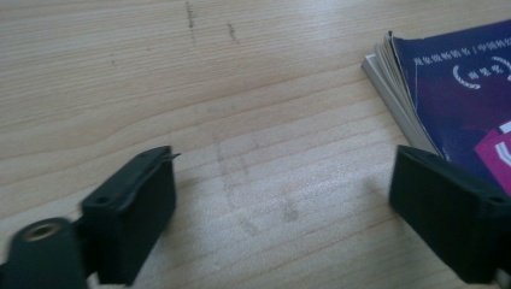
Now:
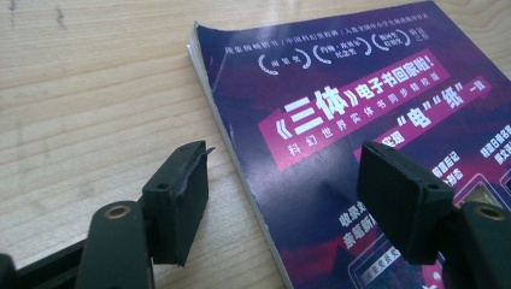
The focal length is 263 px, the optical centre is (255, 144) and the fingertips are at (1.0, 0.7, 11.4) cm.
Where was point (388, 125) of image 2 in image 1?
out of view
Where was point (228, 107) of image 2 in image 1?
[435, 127]
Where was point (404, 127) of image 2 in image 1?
out of view
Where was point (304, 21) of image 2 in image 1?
[493, 23]
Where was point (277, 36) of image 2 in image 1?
[466, 43]
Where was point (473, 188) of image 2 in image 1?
out of view
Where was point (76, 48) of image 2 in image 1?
[251, 61]
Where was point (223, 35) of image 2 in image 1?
[408, 45]
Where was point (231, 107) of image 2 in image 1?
[439, 127]
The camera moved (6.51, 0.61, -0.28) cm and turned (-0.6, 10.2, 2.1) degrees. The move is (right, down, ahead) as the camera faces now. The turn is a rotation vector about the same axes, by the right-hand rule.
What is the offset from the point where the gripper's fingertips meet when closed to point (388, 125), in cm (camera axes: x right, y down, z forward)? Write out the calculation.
In image 1: out of view, so can't triangulate
Depth by eye ≈ 13.2 cm
Right of the camera = (x − centre x) × depth ÷ focal length = (388 − 255) × 13.2 ÷ 263 = 6.7 cm
Down from the camera = (y − centre y) × depth ÷ focal length = (125 − 144) × 13.2 ÷ 263 = -1.0 cm
Offset = (right, down, depth) − fingertips = (6.7, -1.0, 13.2) − (1.0, 0.7, 11.4) = (5.7, -1.7, 1.8) cm
Would the fingertips close on that exact spot? no
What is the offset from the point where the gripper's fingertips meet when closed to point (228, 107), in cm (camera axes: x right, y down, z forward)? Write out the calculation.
In image 1: (435, 127)
Lens distortion: small
Corrected for the turn = (435, 127) rotated by (0.6, -10.2, -2.1) degrees = (373, 121)
Shift in x = 373 − 228 = 145 px
Pixels from centre = 373 − 255 = 118 px
Depth = (focal length × move right − pixels from centre × move ahead) ÷ shift = (263 × 6.51 − 118 × (-0.28)) ÷ 145 = (1712.13 − (-33.04)) ÷ 145 = 1745.17 ÷ 145 = 12.0 cm
Right of the camera = (x − centre x) × depth ÷ focal length = (228 − 255) × 12.0 ÷ 263 = -1.2 cm
Down from the camera = (y − centre y) × depth ÷ focal length = (107 − 144) × 12.0 ÷ 263 = -1.7 cm
Offset = (right, down, depth) − fingertips = (-1.2, -1.7, 12.0) − (1.0, 0.7, 11.4) = (-2.2, -2.4, 0.6) cm
Would the fingertips close on that exact spot? no
